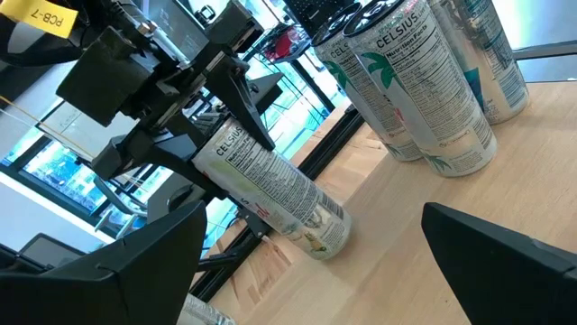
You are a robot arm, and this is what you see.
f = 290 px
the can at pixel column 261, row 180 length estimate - 15.8 cm
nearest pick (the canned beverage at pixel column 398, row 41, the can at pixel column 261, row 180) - the canned beverage
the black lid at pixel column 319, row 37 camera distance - 26.1 cm
